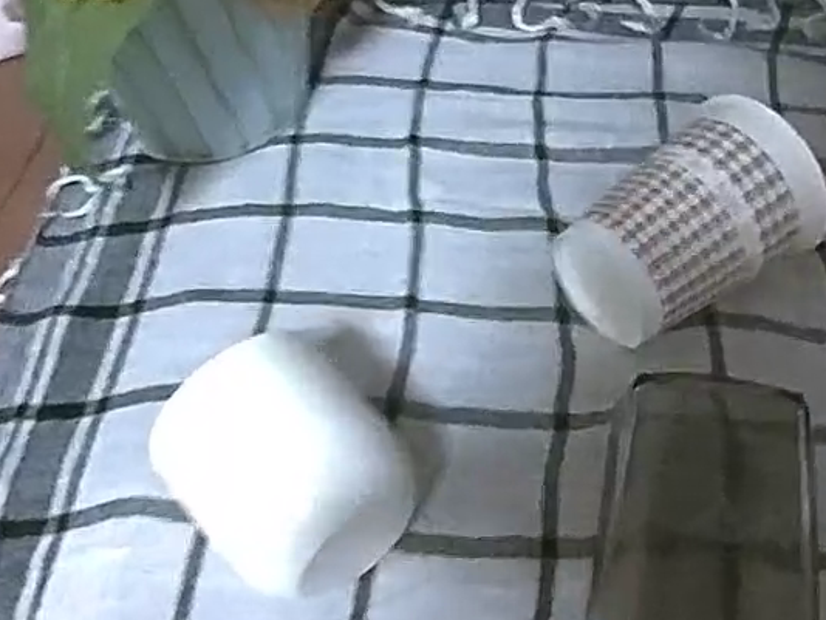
Operator: After turning the picture upside down, would the white cup located at (291, 475) end up nearer the top edge than the houndstooth paper cup located at (729, 195)?
Robot: yes
Operator: If the white cup located at (291, 475) shifted slightly right in the frame, would the horizontal distance between the white cup located at (291, 475) and the houndstooth paper cup located at (729, 195) shrink?
Robot: yes
Operator: Suppose the houndstooth paper cup located at (729, 195) is rotated so it points at the white cup located at (291, 475). Does it then point left or right in the camera's view?
Robot: left
Operator: Sliding a ruler held flat across the picture from its bottom edge upward, which of the houndstooth paper cup located at (729, 195) or the white cup located at (291, 475) does the ruler reach first?
Robot: the white cup
